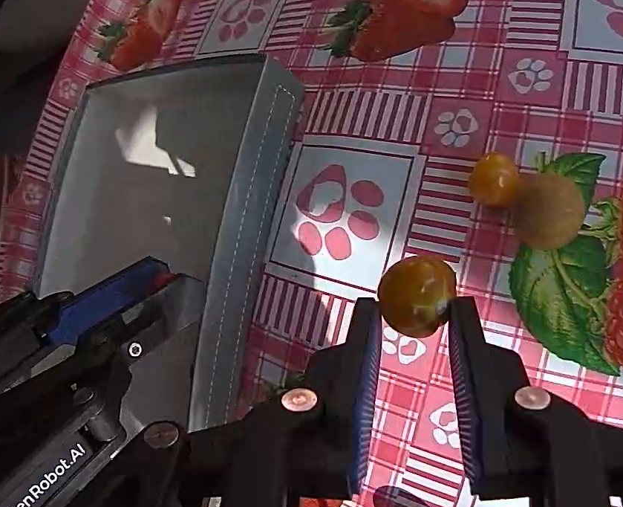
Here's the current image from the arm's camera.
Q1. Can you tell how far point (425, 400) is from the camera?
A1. 17.6cm

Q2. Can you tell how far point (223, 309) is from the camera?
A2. 21.2cm

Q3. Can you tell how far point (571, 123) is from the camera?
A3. 15.7cm

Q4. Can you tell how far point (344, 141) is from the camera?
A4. 21.7cm

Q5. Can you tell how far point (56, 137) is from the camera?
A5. 34.8cm

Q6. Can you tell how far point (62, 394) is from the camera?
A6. 11.5cm

